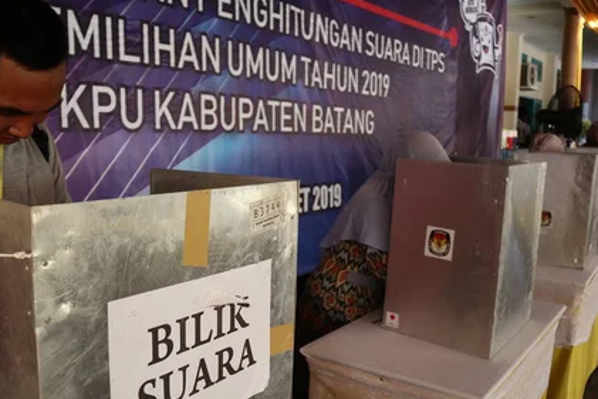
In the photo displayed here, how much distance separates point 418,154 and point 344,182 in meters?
0.79

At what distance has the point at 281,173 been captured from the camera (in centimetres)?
212

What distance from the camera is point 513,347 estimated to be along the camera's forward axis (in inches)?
55.2

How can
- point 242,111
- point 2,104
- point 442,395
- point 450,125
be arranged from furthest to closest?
1. point 450,125
2. point 242,111
3. point 442,395
4. point 2,104

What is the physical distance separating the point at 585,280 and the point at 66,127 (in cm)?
178

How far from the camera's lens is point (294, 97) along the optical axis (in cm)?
215

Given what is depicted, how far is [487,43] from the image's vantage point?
3.82 m

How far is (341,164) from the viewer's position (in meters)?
2.43

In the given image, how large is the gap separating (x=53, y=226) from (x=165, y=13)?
4.34 feet

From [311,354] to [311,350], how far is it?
0.01 meters

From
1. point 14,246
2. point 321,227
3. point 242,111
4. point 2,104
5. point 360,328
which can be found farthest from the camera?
point 321,227

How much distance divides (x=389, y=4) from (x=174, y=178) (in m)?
2.20

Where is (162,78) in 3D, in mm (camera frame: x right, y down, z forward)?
(-379, -334, 1626)

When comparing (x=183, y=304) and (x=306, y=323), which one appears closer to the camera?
(x=183, y=304)

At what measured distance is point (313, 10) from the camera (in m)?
2.21

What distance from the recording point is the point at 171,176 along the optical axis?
0.78 metres

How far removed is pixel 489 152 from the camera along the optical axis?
13.0 ft

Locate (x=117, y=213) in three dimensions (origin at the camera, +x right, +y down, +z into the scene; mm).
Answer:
(-148, 11, 468)

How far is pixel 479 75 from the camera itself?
3727 millimetres

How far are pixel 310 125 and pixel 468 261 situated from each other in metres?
1.07

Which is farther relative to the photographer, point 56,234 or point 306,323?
point 306,323

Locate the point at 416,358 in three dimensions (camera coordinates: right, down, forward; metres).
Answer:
(0.26, 0.36, 1.32)

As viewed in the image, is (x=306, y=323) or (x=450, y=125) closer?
(x=306, y=323)
